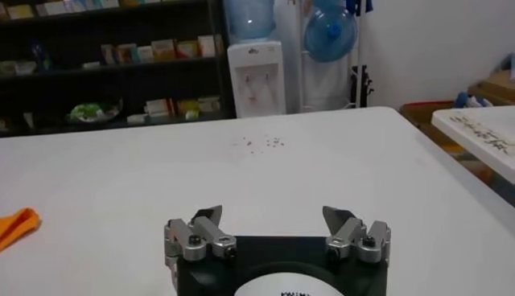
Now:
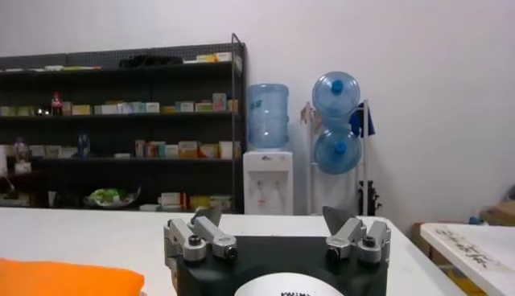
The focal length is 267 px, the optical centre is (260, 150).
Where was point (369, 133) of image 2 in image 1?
[367, 10]
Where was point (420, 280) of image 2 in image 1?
[433, 170]
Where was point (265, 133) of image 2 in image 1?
[249, 20]
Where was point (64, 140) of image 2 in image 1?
[16, 54]
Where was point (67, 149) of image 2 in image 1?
[23, 64]
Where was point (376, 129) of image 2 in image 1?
[373, 4]
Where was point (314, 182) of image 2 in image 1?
[304, 73]
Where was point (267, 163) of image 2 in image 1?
[254, 57]
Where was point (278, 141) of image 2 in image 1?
[264, 29]
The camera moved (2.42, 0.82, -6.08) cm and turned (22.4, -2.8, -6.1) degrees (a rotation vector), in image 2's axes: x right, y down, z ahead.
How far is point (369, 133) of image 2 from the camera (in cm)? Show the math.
Same point in image 1: (367, 10)
Lens distortion: small
Corrected for the turn = (367, 10) rotated by (-22.4, 2.8, 6.1) degrees = (378, 135)
Shift in x = 378 - 369 = 9 px, too small to triangulate
Estimated depth ≈ 151.6 cm
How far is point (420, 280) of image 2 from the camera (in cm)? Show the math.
Same point in image 1: (433, 170)
Lens distortion: small
Corrected for the turn = (433, 170) rotated by (-22.4, 2.8, 6.1) degrees = (468, 311)
Shift in x = 468 - 420 = 48 px
Pixels from centre = 468 - 260 = 208 px
Depth = (focal length × move right - pixels from centre × move ahead) / shift = (267 × 2.42 - 208 × (-6.08)) / 48 = (646.14 - (-1264.64)) / 48 = 1910.78 / 48 = 39.8 cm
